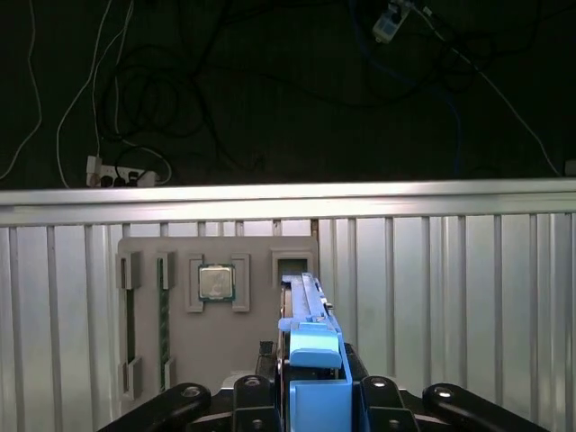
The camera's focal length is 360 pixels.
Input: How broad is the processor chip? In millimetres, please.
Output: 34 mm
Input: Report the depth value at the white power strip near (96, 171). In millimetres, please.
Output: 1156 mm
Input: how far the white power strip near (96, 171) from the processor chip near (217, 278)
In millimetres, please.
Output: 997 mm
